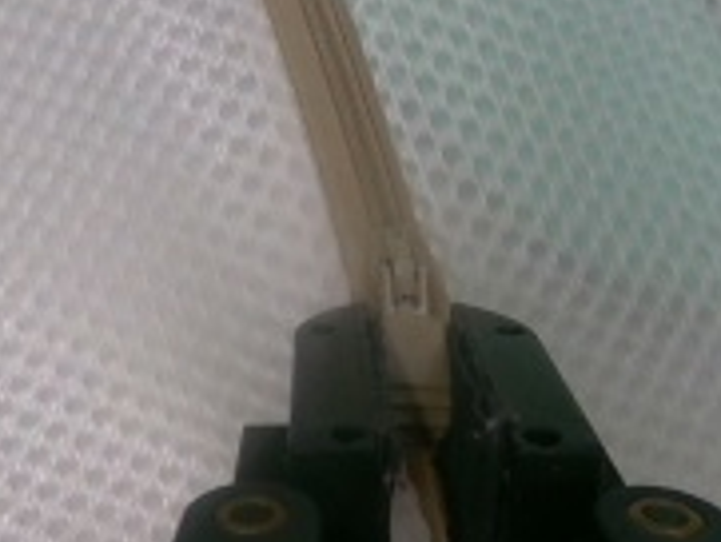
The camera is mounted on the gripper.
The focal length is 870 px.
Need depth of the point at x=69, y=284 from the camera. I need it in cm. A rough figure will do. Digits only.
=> 13
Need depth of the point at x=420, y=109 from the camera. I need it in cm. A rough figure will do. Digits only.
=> 14
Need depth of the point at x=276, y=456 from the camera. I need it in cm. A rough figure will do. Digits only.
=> 8
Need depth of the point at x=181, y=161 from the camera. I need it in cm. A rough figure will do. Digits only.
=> 14
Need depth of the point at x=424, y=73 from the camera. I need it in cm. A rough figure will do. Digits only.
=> 15
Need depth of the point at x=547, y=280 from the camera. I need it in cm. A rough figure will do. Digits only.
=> 14
